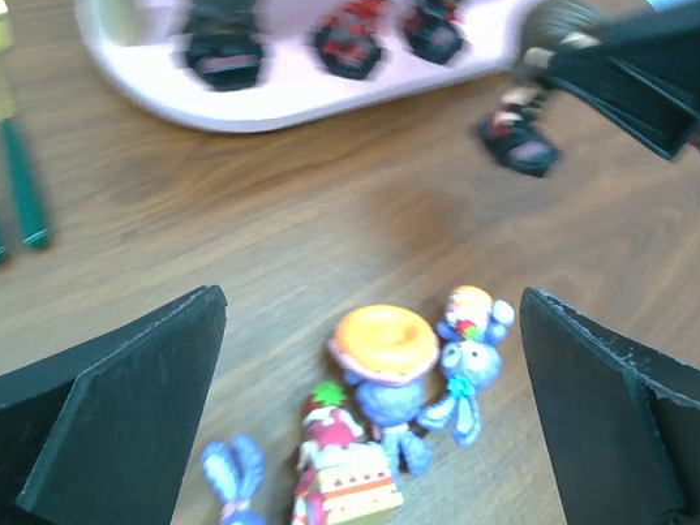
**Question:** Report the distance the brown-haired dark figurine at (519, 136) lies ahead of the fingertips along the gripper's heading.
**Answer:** 0.155 m

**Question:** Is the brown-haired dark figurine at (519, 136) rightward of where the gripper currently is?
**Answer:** yes

